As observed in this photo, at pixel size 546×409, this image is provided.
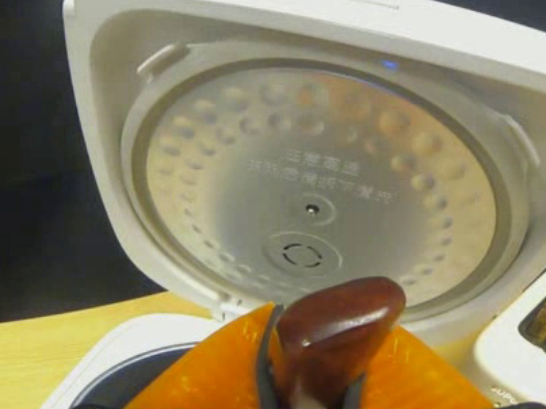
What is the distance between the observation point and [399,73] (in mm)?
127

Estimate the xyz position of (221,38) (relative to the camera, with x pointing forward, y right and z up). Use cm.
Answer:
(13.4, -1.8, 6.2)

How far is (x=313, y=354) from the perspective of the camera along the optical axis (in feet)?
0.31

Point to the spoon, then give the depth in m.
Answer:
(329, 339), 0.094 m

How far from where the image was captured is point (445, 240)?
0.18 m

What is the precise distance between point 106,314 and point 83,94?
15.76 inches

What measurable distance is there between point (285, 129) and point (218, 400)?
0.11 metres

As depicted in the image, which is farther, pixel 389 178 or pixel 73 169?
pixel 73 169

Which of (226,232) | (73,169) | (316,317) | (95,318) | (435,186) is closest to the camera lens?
(316,317)

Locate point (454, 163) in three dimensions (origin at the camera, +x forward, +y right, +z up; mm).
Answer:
(147, 66, 15)

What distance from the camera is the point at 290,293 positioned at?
0.783 feet

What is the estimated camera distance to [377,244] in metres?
0.19

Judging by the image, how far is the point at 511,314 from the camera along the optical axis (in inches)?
12.06

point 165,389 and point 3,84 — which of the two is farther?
point 3,84

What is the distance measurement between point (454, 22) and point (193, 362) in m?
0.14

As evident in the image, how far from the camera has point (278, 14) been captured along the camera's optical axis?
117 mm

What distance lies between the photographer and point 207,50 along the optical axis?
13.8 cm
